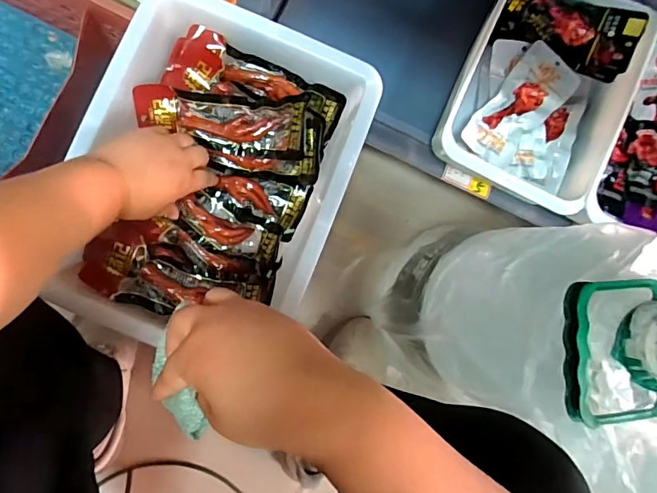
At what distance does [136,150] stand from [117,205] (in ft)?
0.216

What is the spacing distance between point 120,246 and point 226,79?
22.8 cm

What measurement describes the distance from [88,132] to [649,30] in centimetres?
76.7

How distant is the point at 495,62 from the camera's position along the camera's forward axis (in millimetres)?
717

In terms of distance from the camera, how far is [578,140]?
730mm

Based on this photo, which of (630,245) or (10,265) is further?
(630,245)

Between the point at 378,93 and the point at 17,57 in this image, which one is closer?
the point at 378,93

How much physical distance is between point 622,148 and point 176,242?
0.662 m

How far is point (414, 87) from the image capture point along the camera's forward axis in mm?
739

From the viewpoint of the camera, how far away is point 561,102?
27.78 inches

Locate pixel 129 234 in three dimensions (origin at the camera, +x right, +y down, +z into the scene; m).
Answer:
(-0.227, -0.014, 0.497)

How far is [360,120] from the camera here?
0.504 m

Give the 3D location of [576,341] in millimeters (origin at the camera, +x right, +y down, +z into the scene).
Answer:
(181, 70, 369)

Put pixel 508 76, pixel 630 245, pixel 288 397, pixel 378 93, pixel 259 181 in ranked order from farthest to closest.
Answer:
pixel 508 76 → pixel 259 181 → pixel 378 93 → pixel 630 245 → pixel 288 397

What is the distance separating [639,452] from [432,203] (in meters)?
0.537

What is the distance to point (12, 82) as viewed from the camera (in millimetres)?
706

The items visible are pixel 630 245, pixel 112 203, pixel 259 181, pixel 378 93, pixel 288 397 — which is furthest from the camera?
pixel 259 181

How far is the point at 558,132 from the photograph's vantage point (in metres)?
0.721

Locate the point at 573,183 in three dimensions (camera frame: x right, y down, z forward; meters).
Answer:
(0.340, -0.090, 0.692)

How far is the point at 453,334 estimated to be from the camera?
0.504 meters

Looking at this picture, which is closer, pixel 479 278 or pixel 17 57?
pixel 479 278

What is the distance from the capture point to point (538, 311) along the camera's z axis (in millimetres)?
447

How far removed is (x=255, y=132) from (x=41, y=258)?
0.299 metres
